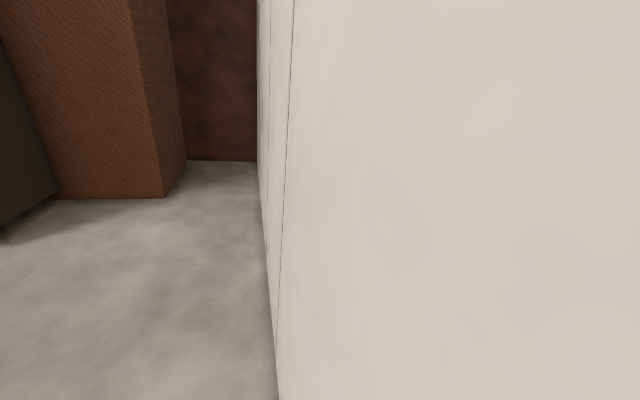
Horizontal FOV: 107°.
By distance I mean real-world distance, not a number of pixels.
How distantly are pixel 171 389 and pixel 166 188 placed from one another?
2.847ft

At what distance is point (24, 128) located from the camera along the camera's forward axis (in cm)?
81.0

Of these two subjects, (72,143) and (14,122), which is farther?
(72,143)

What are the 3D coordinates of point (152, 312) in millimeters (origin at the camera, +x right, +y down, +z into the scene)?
(-410, 275, 584)

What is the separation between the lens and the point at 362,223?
0.104 metres

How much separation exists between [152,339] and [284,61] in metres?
0.625

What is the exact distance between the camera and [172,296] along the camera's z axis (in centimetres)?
63.1

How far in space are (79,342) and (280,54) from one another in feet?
2.306

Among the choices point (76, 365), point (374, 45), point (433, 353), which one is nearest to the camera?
point (433, 353)

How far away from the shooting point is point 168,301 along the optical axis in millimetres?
616

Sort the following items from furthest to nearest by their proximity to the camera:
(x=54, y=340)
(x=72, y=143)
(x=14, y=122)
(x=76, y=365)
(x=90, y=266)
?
(x=72, y=143), (x=14, y=122), (x=90, y=266), (x=54, y=340), (x=76, y=365)

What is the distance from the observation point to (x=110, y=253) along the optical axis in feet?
2.441

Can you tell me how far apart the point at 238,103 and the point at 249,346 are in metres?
1.383

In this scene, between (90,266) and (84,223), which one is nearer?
(90,266)

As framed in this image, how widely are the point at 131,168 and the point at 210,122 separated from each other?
0.631 m

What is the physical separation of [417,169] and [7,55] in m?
1.308

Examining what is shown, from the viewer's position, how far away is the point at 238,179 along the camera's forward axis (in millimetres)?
1377

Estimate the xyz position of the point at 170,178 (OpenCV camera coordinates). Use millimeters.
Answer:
(-717, -103, 1146)

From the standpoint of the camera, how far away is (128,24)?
2.610 ft

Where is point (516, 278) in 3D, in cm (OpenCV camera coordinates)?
(3.6, 1.4, 4.4)

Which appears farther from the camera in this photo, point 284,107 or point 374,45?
point 284,107

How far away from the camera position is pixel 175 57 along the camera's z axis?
1315mm

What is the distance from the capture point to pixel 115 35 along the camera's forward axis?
79.9 centimetres
